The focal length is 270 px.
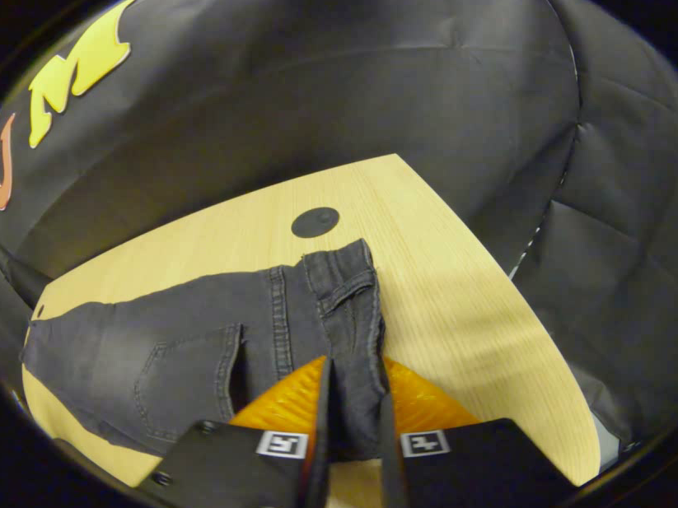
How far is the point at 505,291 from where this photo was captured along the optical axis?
0.145m

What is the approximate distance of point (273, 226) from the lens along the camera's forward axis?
0.287 meters

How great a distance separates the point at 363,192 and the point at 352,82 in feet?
0.600

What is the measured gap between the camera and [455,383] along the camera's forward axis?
0.374 feet

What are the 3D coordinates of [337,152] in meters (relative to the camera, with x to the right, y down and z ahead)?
(-0.004, -0.173, 0.370)

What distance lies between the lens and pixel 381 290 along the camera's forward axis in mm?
181

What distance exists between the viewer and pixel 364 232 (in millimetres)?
237

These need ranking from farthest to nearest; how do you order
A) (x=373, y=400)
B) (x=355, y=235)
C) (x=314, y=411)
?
(x=355, y=235), (x=373, y=400), (x=314, y=411)

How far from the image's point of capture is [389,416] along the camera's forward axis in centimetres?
7.6

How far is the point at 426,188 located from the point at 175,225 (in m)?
0.391

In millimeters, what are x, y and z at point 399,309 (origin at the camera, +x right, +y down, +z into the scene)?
(39, 40, 163)

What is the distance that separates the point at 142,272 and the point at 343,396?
0.357m

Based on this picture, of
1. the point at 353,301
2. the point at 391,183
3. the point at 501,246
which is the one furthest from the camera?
the point at 501,246

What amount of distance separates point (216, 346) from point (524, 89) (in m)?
0.531

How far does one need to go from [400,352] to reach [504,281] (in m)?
0.088

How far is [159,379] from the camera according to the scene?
0.141m

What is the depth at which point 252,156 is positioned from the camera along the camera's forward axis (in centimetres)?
35.7

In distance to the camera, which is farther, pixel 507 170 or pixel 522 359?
pixel 507 170

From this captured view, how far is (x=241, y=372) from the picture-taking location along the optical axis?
142 mm

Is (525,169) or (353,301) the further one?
(525,169)

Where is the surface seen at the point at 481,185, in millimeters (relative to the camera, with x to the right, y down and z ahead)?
(243, -135, 392)

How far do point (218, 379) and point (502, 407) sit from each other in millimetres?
165

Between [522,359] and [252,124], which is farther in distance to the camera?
[252,124]
